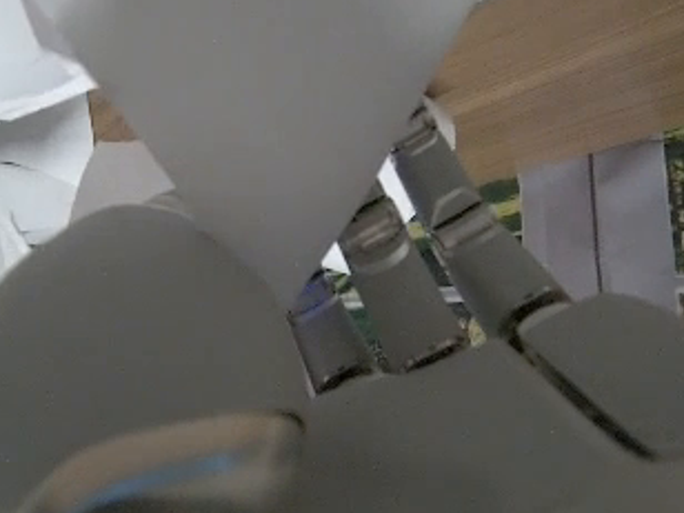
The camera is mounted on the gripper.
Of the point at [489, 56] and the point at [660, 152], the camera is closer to the point at [489, 56].
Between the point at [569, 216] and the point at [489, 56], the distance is 222 mm.
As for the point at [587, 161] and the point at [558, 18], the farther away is the point at [587, 161].
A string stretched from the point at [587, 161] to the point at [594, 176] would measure 13 mm.
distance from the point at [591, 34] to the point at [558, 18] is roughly 27 mm
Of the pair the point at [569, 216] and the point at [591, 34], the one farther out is the point at [569, 216].
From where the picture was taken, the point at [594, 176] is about 411 mm away.
